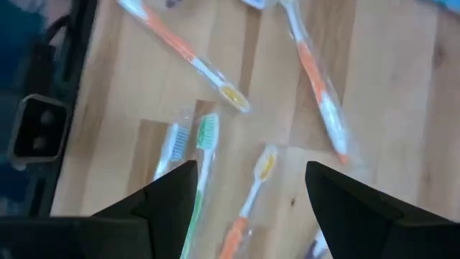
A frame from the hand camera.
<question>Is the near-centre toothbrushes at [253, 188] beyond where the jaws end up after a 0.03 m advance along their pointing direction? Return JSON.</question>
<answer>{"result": true}</answer>
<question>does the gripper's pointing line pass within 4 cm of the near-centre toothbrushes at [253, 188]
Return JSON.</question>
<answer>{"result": false}</answer>
